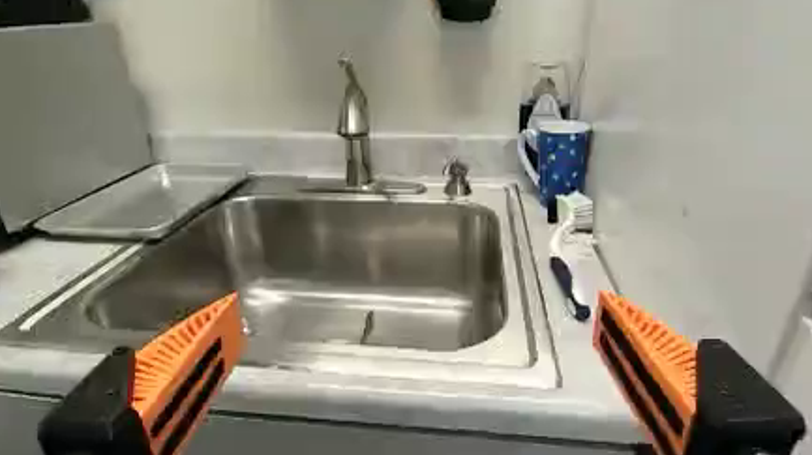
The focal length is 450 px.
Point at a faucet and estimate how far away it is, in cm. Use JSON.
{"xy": [353, 130], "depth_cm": 65.3}
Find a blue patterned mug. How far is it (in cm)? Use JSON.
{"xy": [561, 139], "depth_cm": 72.9}
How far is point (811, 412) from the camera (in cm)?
23.5
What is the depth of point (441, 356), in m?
0.47
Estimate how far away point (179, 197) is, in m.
0.87
